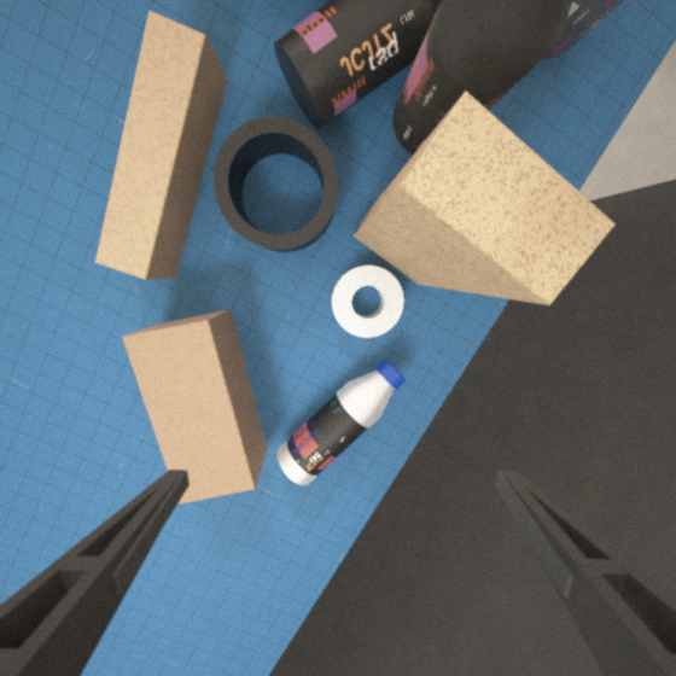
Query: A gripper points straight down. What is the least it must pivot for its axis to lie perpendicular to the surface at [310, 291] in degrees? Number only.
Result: 0
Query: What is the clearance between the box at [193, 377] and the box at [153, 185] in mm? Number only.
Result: 40
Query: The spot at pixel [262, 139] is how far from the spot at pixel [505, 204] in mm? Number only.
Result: 211
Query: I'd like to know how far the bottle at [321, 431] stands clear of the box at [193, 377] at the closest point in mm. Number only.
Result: 15
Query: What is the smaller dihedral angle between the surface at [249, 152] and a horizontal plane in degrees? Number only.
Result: 90
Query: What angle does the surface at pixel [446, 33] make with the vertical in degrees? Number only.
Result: 1
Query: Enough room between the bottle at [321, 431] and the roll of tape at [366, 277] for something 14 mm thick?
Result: yes
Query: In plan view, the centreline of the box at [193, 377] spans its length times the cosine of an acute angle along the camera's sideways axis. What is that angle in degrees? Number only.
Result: 79
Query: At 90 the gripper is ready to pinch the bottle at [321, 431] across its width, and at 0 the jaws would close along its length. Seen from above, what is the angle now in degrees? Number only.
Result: 45
